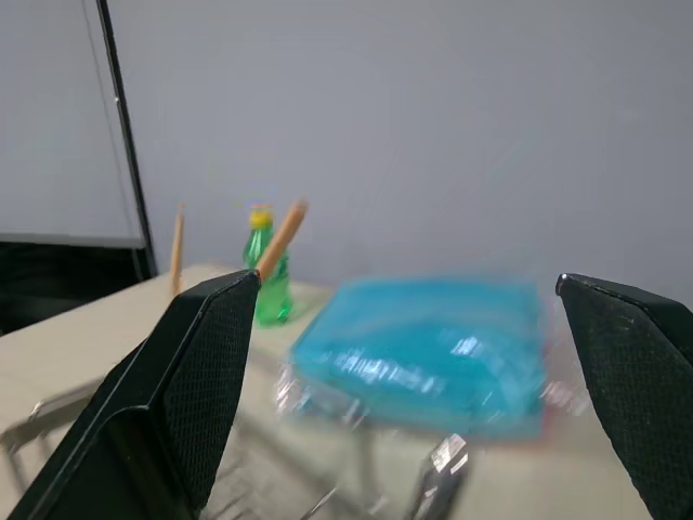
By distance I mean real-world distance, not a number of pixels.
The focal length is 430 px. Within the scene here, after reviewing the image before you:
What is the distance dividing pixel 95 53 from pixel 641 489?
45.16 inches

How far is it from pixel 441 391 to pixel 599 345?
0.265m

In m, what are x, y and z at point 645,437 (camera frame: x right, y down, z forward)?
(0.051, 0.030, 0.071)

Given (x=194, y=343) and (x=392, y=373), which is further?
(x=392, y=373)

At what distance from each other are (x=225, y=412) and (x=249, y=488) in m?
0.285

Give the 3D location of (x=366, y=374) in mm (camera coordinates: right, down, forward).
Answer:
(20, 95, 354)

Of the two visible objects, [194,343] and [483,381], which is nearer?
[194,343]

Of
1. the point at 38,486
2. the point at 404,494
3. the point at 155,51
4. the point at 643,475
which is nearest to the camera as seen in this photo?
the point at 38,486

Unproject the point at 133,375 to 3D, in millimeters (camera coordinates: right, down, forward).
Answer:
(-30, 17, 61)

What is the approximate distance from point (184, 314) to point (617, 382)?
0.078m

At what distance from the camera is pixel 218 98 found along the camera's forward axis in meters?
0.849

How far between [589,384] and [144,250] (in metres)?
1.140

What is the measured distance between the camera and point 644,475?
0.072 metres

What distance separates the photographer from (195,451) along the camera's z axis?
2.63 inches

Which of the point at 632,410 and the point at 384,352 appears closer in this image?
the point at 632,410

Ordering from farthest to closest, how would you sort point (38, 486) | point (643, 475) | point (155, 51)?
point (155, 51), point (643, 475), point (38, 486)

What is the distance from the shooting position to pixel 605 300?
8.2 cm

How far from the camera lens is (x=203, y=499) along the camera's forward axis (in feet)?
0.230

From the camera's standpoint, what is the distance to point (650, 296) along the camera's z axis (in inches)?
3.00

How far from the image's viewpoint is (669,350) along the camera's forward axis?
6.6 centimetres

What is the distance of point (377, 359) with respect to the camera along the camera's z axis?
0.360 m

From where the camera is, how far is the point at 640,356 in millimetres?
71

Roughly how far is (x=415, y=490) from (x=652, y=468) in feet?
0.900
